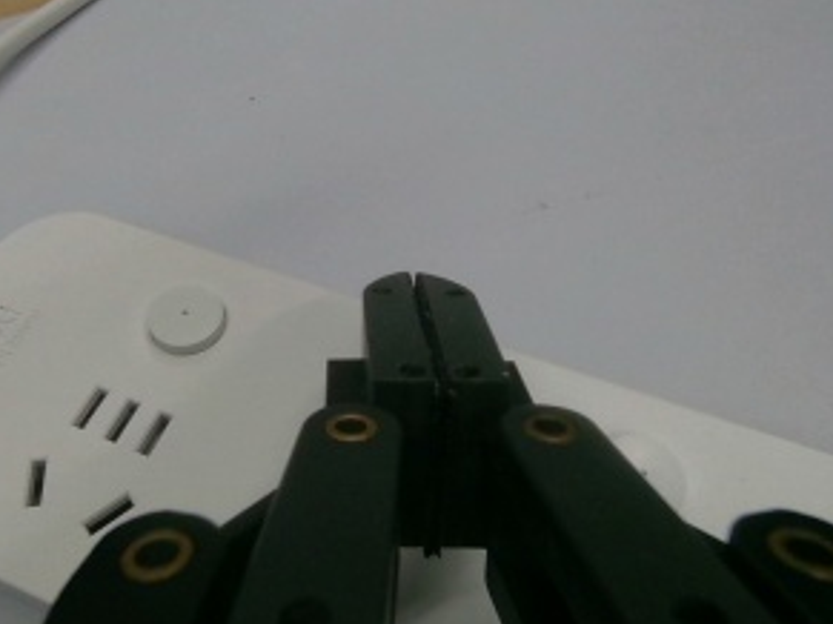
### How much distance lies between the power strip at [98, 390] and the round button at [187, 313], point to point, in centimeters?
2.0 cm

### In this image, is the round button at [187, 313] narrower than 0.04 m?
yep

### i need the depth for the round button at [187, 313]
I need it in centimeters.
11.6 cm

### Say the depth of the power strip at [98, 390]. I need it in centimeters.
10.9 cm

